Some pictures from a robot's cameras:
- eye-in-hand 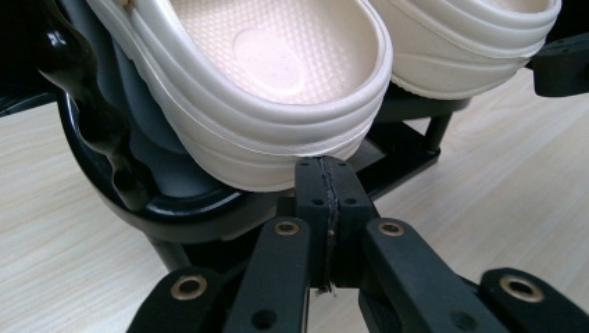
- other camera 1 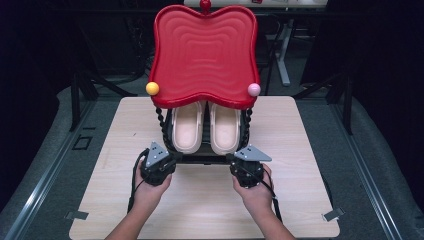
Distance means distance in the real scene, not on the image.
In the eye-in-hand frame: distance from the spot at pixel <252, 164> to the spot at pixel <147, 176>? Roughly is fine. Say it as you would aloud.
six centimetres

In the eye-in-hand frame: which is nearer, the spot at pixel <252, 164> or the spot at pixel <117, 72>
the spot at pixel <252, 164>

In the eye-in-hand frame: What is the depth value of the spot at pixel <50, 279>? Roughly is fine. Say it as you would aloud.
twenty-two centimetres

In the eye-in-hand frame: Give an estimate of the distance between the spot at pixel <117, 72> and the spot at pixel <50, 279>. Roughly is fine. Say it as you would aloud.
seventeen centimetres

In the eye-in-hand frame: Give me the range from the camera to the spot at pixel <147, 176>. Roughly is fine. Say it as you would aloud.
thirteen centimetres

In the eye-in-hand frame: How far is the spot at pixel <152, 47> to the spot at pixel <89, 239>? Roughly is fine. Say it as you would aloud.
twenty-two centimetres

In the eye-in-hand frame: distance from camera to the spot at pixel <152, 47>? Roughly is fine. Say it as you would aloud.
nine centimetres

